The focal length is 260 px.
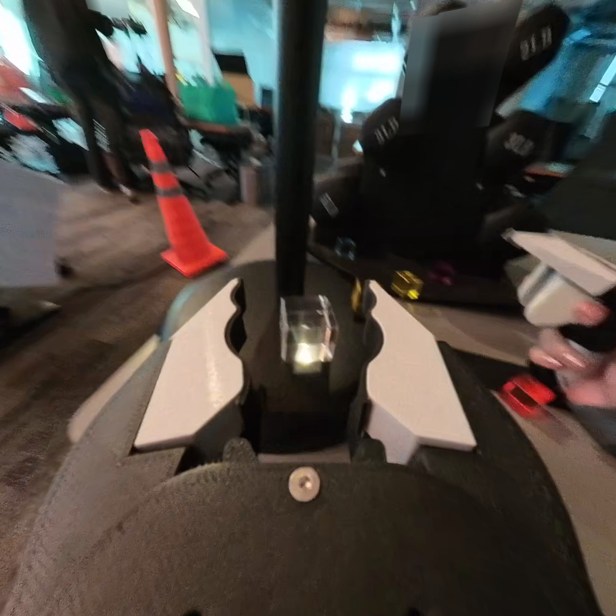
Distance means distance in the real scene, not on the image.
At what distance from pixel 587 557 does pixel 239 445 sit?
24.0 centimetres

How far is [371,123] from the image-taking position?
1.028 ft

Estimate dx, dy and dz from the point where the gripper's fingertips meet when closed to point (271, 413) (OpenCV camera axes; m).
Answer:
(-0.025, 0.087, 0.025)

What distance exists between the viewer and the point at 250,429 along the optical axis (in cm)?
17.1

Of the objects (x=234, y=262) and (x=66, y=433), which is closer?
(x=234, y=262)

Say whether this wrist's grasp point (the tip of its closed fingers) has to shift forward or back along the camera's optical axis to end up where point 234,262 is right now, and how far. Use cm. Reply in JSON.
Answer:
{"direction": "forward", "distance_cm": 23.9}

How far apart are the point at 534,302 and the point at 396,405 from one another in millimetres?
213

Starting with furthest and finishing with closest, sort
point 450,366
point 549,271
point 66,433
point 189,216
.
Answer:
point 189,216
point 66,433
point 549,271
point 450,366

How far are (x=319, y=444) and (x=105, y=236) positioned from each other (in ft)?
7.703

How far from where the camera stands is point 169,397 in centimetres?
7.1

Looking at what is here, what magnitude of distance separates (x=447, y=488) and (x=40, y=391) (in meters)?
1.331

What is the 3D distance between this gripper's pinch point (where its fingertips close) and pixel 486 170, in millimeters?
338

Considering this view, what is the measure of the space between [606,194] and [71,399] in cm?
200.3

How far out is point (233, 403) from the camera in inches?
2.73

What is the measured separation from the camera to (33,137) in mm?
3174

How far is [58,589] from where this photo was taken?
4.1cm

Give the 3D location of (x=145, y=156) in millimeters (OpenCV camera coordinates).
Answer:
(-1423, -1325, 2259)

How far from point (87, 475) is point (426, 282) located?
0.399m

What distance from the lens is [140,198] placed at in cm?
258.4

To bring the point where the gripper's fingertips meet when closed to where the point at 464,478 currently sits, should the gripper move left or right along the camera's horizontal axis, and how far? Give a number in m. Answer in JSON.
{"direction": "right", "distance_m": 0.033}

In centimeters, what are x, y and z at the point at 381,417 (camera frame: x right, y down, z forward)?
(2.0, 2.9, 6.9)

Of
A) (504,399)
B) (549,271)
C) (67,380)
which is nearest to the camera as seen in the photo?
(549,271)

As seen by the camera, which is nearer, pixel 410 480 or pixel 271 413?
pixel 410 480

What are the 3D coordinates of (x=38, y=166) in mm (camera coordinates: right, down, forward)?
(-3157, -1664, 3030)

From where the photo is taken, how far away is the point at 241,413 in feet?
0.227

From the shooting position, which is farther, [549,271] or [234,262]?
[234,262]

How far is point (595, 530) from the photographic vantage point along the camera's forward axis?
168mm
